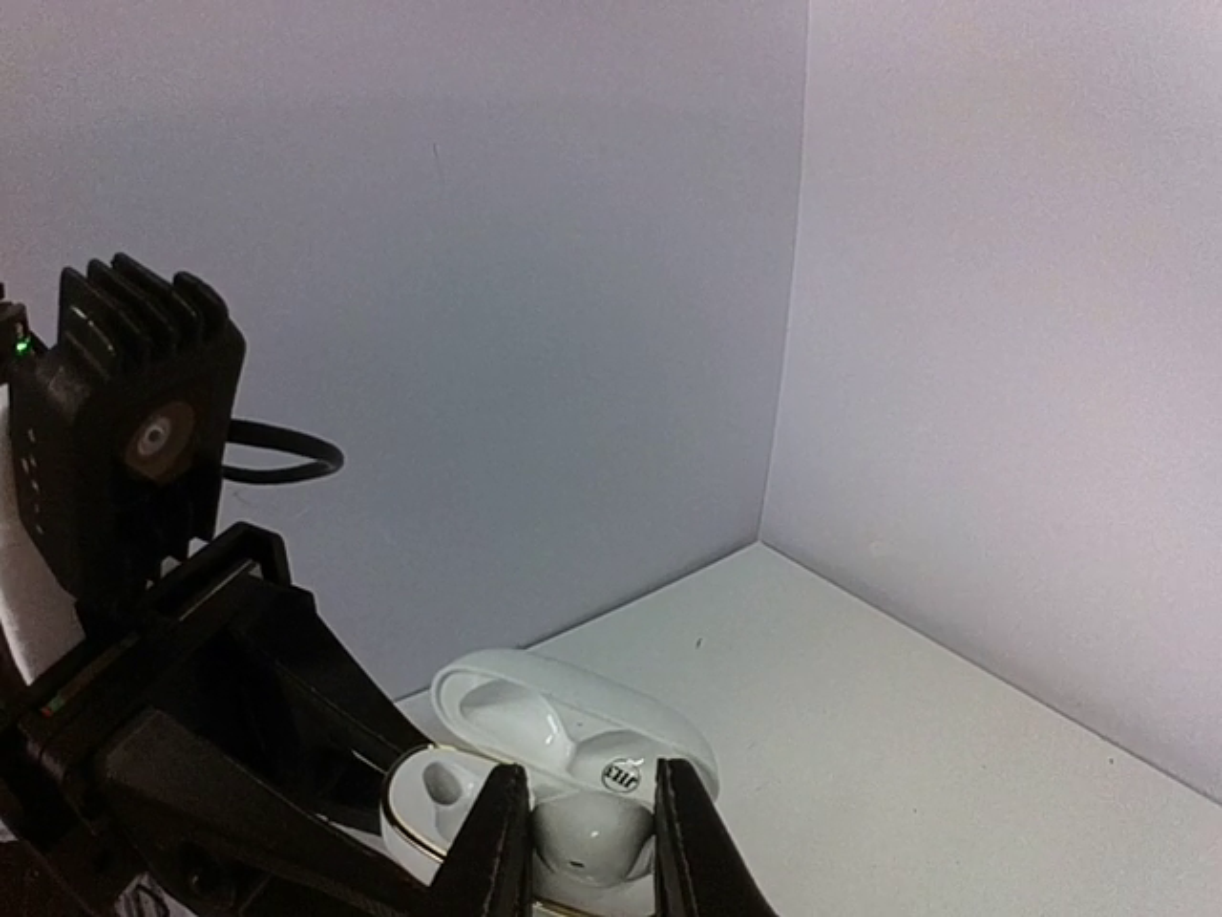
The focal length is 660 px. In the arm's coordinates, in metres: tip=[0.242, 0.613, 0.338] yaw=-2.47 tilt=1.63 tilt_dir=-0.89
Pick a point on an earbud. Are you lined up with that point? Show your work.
Earbud: pixel (592, 835)
Going straight down, the gripper lands at: (593, 794)
Gap right in the image ≈ 0.000 m
Gap up in the image ≈ -0.006 m
Image right, in the arm's axes = (cos(yaw), sin(yaw)) = (cos(-2.47), sin(-2.47)) = (-0.783, -0.622)
Image up, in the arm's axes = (-sin(yaw), cos(yaw)) = (0.622, -0.783)
Move = gap right × image right + gap up × image up = 0.000 × (-0.783, -0.622) + (-0.006) × (0.622, -0.783) = (-0.004, 0.005) m
New position = tip + move = (0.242, 0.613) + (-0.004, 0.005) = (0.238, 0.618) m
Length of the move = √((-0.004)² + 0.005²) = 0.006 m
Lined up (within 0.02 m)? 0.006 < 0.02, so yes
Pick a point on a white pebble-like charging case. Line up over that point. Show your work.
White pebble-like charging case: pixel (583, 734)
Going straight down, the gripper lands at: (593, 794)
Gap right in the image ≈ -0.002 m
Gap up in the image ≈ 0.015 m
Image right, in the arm's axes = (cos(yaw), sin(yaw)) = (cos(-2.47), sin(-2.47)) = (-0.783, -0.622)
Image up, in the arm's axes = (-sin(yaw), cos(yaw)) = (0.622, -0.783)
Move = gap right × image right + gap up × image up = -0.002 × (-0.783, -0.622) + 0.015 × (0.622, -0.783) = (0.011, -0.011) m
New position = tip + move = (0.242, 0.613) + (0.011, -0.011) = (0.253, 0.602) m
Length of the move = √(0.011² + (-0.011)²) = 0.016 m
Lined up before moving (within 0.02 m)? 0.016 < 0.02, so yes
